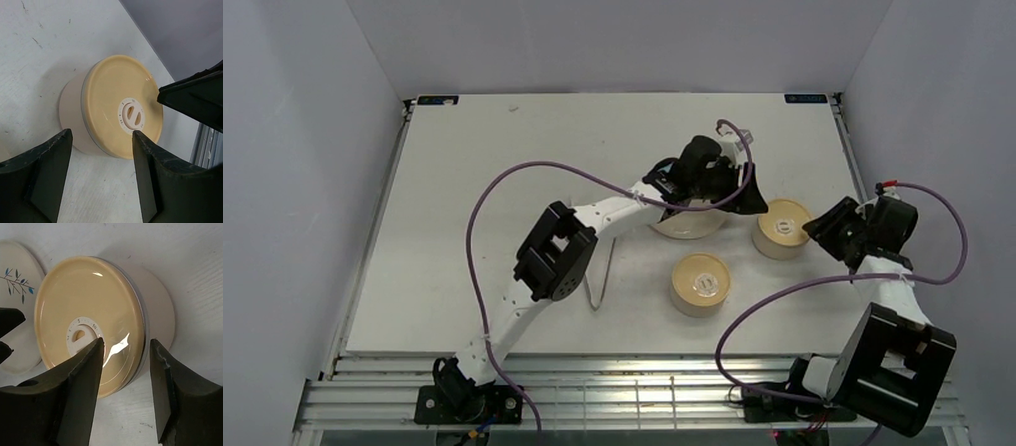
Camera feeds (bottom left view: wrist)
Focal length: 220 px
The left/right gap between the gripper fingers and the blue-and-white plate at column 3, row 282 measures 202 millimeters to the left.
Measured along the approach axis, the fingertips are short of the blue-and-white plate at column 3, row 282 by 178 millimeters.
